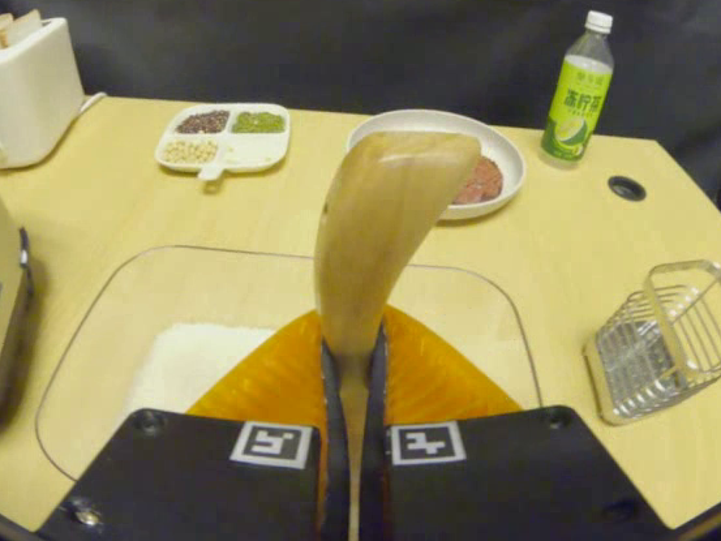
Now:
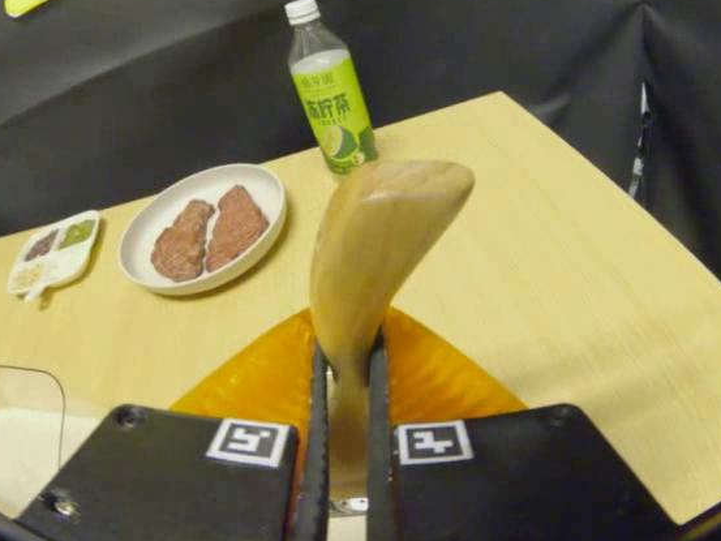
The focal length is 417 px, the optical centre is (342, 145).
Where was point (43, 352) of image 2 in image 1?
[212, 245]
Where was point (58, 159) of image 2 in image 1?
[227, 46]
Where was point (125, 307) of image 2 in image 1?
hidden
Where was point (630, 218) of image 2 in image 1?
out of view
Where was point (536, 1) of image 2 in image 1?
[687, 78]
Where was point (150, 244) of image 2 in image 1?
hidden
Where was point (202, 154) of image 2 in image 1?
[384, 95]
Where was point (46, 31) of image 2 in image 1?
out of view
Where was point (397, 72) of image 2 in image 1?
hidden
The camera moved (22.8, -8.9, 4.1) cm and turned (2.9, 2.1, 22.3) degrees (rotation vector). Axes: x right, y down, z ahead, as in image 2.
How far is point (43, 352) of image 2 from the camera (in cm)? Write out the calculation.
In image 1: (212, 245)
Lens distortion: too large to triangulate
Estimated depth ≈ 30.0 cm
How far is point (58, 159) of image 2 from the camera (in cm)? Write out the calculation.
In image 1: (227, 46)
Lens distortion: too large to triangulate
Estimated depth ≈ 58.9 cm
